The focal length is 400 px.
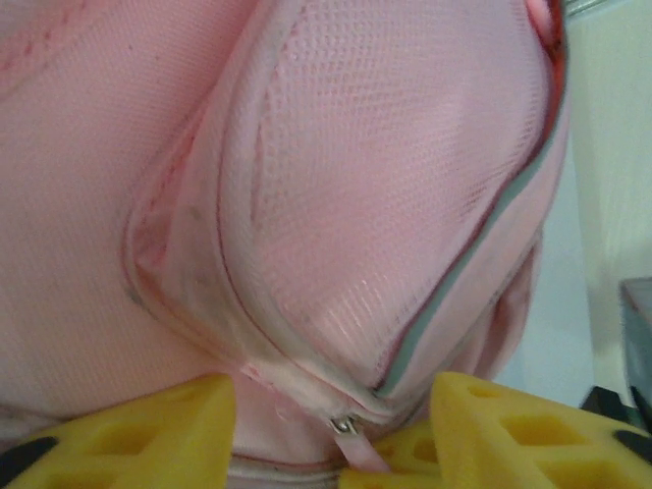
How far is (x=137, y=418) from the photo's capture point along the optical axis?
7.2 centimetres

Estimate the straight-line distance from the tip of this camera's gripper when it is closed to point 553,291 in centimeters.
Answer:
47.4

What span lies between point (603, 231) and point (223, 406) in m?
0.691

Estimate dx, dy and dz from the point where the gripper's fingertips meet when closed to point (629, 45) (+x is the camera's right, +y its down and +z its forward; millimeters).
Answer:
(440, -322, 487)

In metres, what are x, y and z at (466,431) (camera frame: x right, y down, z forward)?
(0.025, 0.034, 0.072)

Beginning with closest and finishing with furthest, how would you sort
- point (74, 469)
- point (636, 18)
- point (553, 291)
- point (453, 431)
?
1. point (74, 469)
2. point (453, 431)
3. point (553, 291)
4. point (636, 18)

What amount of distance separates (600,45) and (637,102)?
0.106 m

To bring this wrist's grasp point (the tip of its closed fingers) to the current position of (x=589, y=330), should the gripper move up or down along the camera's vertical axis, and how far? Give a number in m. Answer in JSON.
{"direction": "down", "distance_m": 0.095}

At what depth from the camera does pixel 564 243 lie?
1.736ft

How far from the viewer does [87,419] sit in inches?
2.77

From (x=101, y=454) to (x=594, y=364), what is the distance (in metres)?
0.740

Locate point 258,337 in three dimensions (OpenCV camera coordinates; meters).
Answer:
(-0.014, 0.020, 0.083)

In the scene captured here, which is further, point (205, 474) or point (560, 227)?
point (560, 227)

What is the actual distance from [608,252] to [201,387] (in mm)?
694

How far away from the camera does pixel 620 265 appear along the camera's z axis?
595 mm

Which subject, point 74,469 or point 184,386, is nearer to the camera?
point 74,469

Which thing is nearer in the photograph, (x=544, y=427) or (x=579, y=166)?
(x=544, y=427)

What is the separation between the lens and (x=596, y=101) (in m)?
0.608

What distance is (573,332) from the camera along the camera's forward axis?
1.723ft

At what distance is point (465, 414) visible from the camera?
73 millimetres

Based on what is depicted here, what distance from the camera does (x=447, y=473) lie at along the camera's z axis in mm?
83

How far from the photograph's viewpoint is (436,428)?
9.0 cm

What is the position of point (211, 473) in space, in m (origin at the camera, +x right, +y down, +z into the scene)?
(-0.022, 0.045, 0.077)

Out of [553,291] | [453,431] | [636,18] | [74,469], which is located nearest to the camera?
[74,469]

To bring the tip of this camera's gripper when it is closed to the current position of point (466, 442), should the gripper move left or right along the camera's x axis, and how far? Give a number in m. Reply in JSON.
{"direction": "right", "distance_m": 0.023}

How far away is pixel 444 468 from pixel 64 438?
0.239ft

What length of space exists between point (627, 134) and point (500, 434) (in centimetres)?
69.2
